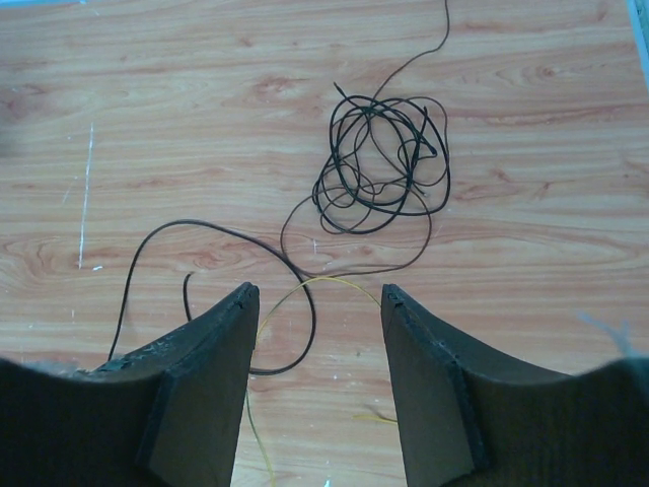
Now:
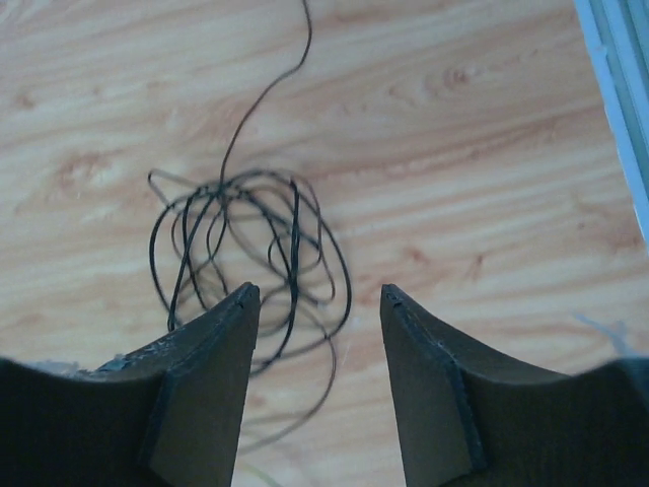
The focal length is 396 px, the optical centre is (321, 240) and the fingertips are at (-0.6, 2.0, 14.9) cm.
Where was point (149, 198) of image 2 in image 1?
[317, 109]
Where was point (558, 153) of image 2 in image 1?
[613, 128]
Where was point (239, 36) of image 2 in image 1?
[399, 26]
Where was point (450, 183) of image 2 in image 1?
[532, 134]
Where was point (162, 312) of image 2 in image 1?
[310, 181]
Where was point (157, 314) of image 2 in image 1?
[306, 182]
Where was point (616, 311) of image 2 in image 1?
[647, 236]
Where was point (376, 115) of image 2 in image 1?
[485, 86]
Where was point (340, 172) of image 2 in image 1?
[454, 116]
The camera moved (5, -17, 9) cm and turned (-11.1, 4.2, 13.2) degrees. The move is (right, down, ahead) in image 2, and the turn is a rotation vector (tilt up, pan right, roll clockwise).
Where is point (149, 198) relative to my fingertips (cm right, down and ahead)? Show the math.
In image 1: (317, 109)
Lens distortion: small
Corrected for the turn = (317, 109) rotated by (11.1, -4.2, -13.2) degrees = (244, 25)
Disparity in y = 25 - 198 = -173 px
Pixels from centre = 25 - 240 = -215 px
Depth = (focal length × move down - pixels from centre × move ahead) / disparity = (396 × (-17) - (-215) × 9) / (-173) = (-6732 - (-1935)) / (-173) = -4797 / (-173) = 27.7 cm
Right of the camera = (x - centre x) × depth / focal length = (149 - 321) × 27.7 / 396 = -12.0 cm
Down from the camera = (y - centre y) × depth / focal length = (198 - 240) × 27.7 / 396 = -2.9 cm
Offset = (right, down, depth) - fingertips = (-12.0, -2.9, 27.7) - (-0.6, 2.0, 14.9) = (-11.4, -4.9, 12.8) cm
Between the fingers? no
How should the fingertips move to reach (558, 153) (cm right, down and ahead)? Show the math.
In image 1: (613, 128)
Lens distortion: small
Corrected for the turn = (613, 128) rotated by (11.1, -4.2, -13.2) degrees = (552, -18)
Disparity in y = -18 - 153 = -171 px
Pixels from centre = -18 - 240 = -258 px
Depth = (focal length × move down - pixels from centre × move ahead) / disparity = (396 × (-17) - (-258) × 9) / (-171) = (-6732 - (-2322)) / (-171) = -4410 / (-171) = 25.8 cm
Right of the camera ≈ 15.6 cm
Down from the camera ≈ -5.8 cm
Offset = (right, down, depth) - fingertips = (15.6, -5.8, 25.8) - (-0.6, 2.0, 14.9) = (16.2, -7.8, 10.9) cm
Between the fingers? no
